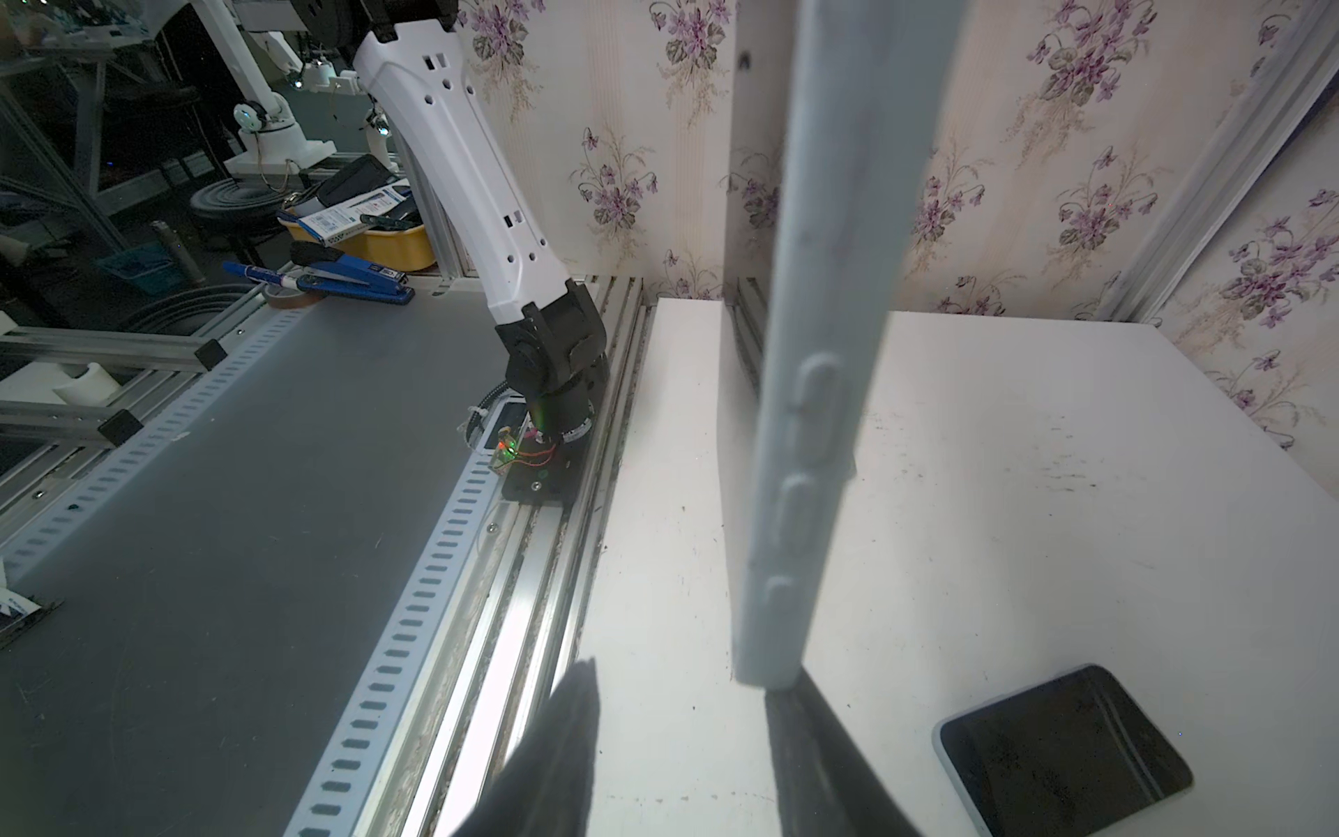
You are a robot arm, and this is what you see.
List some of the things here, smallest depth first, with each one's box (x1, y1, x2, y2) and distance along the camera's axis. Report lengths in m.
black smartphone: [937, 665, 1193, 837], 0.306 m
grey metal panel: [0, 291, 505, 837], 0.371 m
brown tape roll: [262, 284, 324, 309], 0.674 m
yellow plastic bin: [280, 219, 436, 272], 0.704 m

